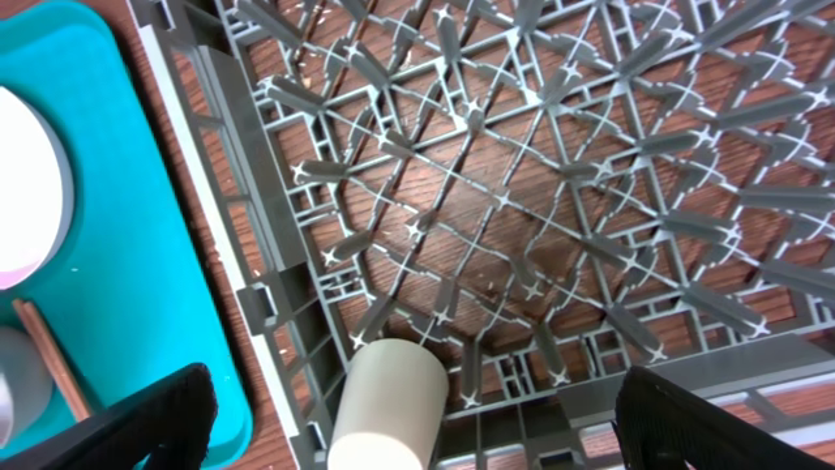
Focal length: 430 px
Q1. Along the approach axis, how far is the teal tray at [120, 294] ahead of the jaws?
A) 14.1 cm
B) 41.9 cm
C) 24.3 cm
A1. C

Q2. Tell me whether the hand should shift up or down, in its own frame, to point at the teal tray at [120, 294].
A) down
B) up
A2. A

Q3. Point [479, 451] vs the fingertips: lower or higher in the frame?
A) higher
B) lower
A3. B

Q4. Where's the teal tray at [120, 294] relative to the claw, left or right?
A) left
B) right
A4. A

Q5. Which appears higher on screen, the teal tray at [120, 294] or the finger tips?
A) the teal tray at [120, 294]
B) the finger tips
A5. A

